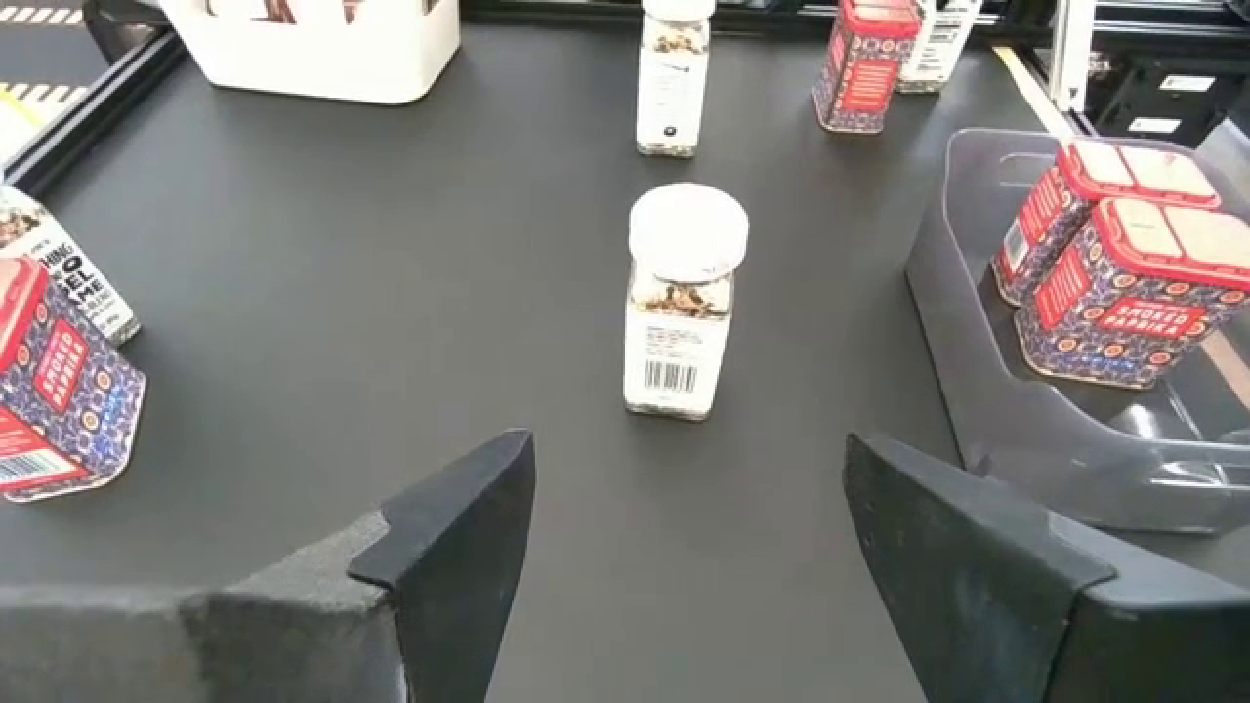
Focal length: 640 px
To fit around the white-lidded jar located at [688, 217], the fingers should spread 41 mm.
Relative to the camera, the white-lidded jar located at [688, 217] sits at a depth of 243 mm.
